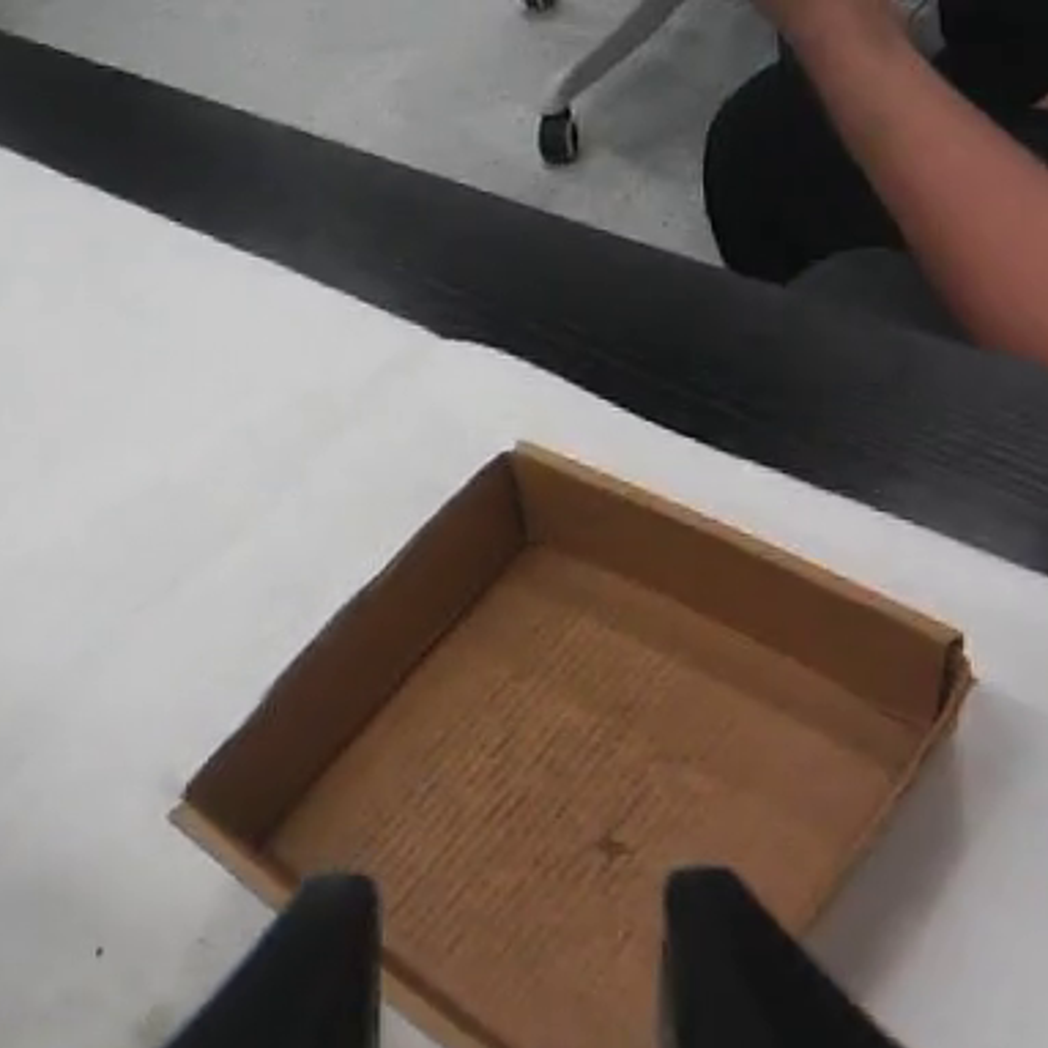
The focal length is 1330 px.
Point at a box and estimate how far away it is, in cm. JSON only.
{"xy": [370, 655], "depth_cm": 40.5}
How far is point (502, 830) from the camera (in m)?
0.379
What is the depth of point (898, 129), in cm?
53.3
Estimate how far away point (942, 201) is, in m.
0.510
